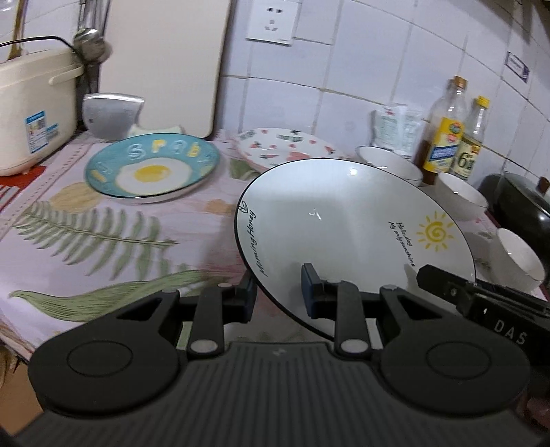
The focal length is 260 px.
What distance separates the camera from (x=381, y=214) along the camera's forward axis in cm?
23.6

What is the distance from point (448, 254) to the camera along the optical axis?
185mm

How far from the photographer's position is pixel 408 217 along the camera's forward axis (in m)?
0.225

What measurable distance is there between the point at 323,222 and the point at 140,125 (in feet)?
1.353

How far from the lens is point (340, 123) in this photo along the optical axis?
1.647 ft

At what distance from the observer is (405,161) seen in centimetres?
41.7

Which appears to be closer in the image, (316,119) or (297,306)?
(297,306)

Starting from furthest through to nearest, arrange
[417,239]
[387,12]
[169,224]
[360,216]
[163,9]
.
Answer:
[387,12]
[163,9]
[169,224]
[360,216]
[417,239]

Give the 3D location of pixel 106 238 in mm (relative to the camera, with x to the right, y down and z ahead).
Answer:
(-184, 28, 234)

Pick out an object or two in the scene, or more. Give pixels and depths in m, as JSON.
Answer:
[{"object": "white sun plate", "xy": [347, 227], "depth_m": 0.227}, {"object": "blue egg plate", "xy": [151, 170], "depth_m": 0.344}, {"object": "counter", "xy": [103, 241], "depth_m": 0.229}]

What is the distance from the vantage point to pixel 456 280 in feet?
0.455

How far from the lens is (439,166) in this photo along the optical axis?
1.579ft

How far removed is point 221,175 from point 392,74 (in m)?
0.395

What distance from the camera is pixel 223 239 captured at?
10.51 inches

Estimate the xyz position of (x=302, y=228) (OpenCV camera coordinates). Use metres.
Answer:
(0.022, 0.013, 0.214)

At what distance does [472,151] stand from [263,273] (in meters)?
0.581

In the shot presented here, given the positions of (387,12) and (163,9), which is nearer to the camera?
(163,9)

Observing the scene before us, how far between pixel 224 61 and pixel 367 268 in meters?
0.442
